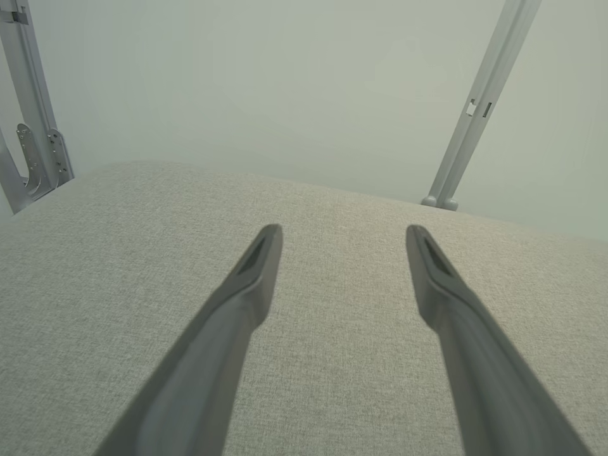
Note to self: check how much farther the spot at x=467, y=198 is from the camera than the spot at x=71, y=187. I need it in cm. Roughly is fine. About 39 centimeters.
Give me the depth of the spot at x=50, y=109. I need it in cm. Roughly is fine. About 70 centimeters.
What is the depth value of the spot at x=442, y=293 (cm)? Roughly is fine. About 8 centimeters.
